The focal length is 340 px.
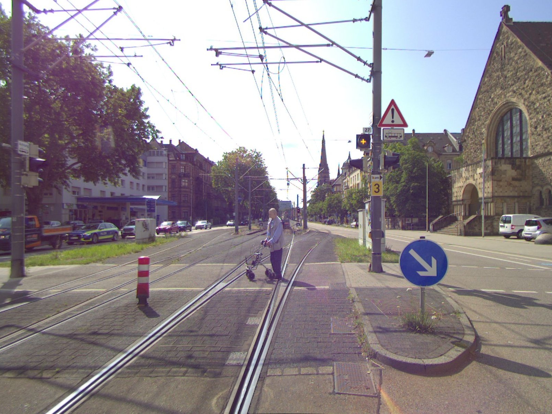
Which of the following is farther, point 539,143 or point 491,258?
point 539,143

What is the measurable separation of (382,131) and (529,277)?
5.01 m

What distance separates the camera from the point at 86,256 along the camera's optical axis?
38.6ft

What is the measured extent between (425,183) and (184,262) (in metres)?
35.2

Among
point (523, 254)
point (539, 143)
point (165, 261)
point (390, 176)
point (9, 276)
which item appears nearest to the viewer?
point (9, 276)

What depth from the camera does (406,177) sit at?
1778 inches

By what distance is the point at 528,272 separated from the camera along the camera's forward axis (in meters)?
8.85

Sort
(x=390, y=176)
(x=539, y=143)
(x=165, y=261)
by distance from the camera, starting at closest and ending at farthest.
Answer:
(x=165, y=261) < (x=539, y=143) < (x=390, y=176)

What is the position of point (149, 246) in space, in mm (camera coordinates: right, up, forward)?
(-5942, -1800, 16260)

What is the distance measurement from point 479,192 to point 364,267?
28.5m

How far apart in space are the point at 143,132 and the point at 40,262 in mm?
28242

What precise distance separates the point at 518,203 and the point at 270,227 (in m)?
31.5

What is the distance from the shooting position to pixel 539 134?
28715 mm

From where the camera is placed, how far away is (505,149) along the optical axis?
34365 millimetres

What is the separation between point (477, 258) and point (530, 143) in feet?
82.2

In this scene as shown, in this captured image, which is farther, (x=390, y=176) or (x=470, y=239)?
(x=390, y=176)

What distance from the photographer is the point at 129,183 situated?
76105 mm

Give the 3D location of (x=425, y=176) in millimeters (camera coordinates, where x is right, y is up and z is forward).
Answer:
(17687, 3478, 39454)

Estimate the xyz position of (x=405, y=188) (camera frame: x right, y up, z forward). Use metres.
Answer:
(20.15, 2.80, 51.92)

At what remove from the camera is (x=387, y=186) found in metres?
46.2

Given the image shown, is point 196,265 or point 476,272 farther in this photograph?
point 196,265

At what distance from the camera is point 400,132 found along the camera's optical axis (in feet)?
29.7

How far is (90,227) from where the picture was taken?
80.9 ft
